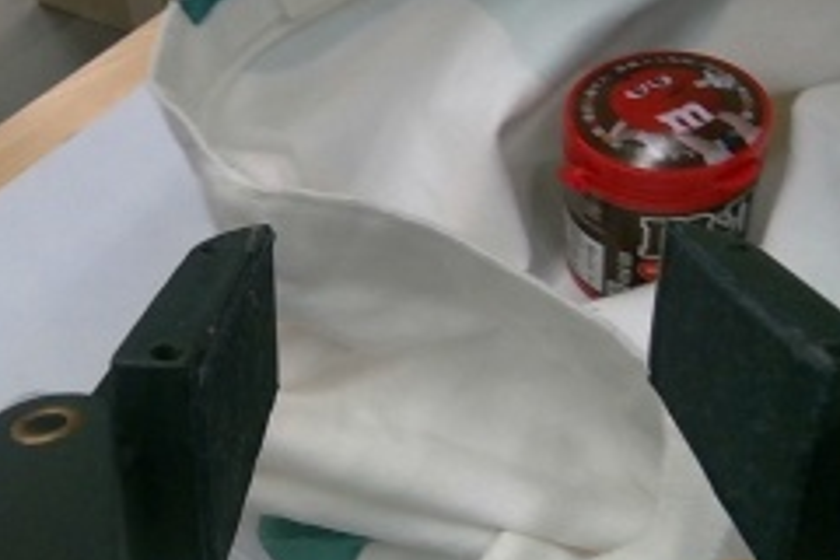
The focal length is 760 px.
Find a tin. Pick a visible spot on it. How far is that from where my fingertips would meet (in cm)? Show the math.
Where the fingertips would meet: at (454, 287), depth ≈ 11.4 cm
Tin: at (670, 117), depth ≈ 23.7 cm
Forward = object depth - fingertip depth = 23.7 - 11.4 = 12.3 cm
Right of the fingertips ≈ 7.8 cm
Down from the fingertips ≈ -4.5 cm
Distance = sqrt(forward^2 + right^2 + down^2) = sqrt(12.3^2 + 7.8^2 + (-4.5)^2) = 15.2 cm
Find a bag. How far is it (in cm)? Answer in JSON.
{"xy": [397, 19], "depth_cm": 25.9}
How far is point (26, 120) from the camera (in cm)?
48.6
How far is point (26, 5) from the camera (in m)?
1.959
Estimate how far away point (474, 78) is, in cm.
26.9
